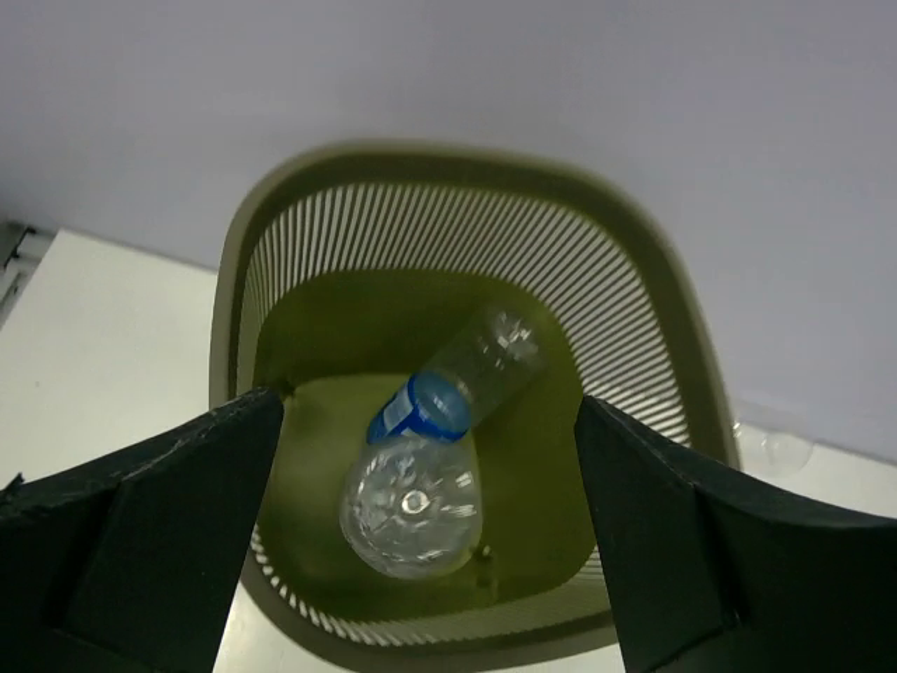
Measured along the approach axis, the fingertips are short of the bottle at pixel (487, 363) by 17 cm.
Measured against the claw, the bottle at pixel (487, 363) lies right.
